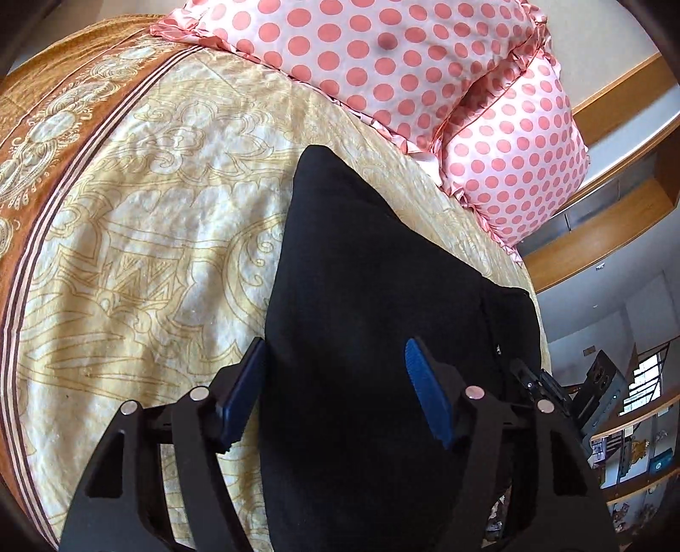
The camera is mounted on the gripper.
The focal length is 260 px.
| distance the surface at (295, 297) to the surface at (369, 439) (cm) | 9 |
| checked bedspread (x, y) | not in frame |
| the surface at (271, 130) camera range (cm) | 19 |
